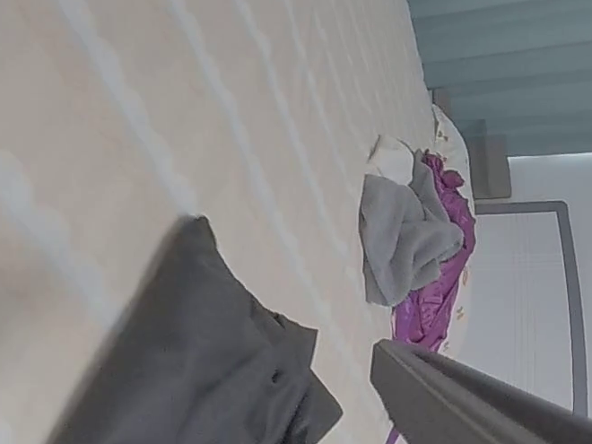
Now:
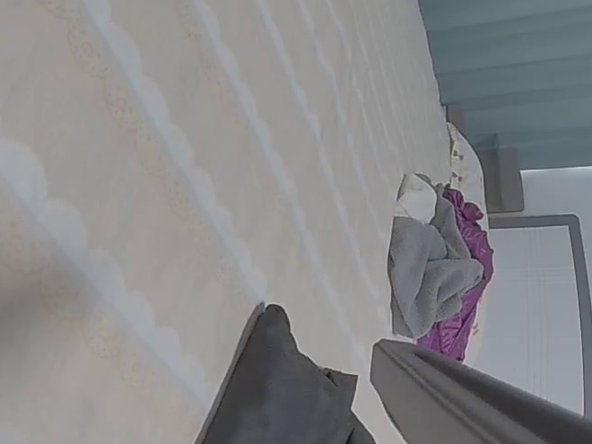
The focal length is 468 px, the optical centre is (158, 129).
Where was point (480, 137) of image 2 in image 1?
[467, 123]
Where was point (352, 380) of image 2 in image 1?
[308, 334]
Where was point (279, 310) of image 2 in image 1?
[204, 224]
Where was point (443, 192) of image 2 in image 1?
[422, 156]
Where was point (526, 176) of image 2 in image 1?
[514, 162]
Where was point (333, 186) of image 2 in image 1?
[287, 117]
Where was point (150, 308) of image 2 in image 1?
[22, 179]
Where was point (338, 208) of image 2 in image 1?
[294, 143]
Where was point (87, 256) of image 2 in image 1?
out of view
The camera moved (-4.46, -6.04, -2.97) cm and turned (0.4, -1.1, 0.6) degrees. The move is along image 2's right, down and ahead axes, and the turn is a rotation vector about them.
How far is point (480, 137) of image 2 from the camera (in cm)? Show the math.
Same point in image 1: (467, 123)
Lens distortion: too large to triangulate
Estimated depth: about 170.6 cm
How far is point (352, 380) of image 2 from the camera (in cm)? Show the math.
Same point in image 1: (308, 334)
Lens distortion: too large to triangulate
Estimated depth: about 38.8 cm
